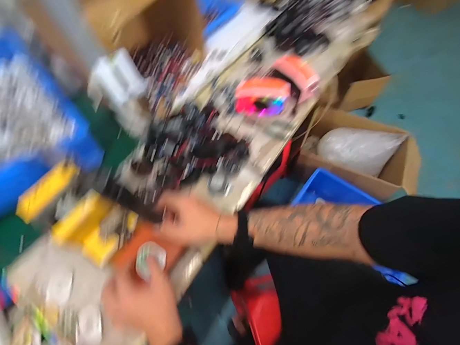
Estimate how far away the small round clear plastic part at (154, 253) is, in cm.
43.2
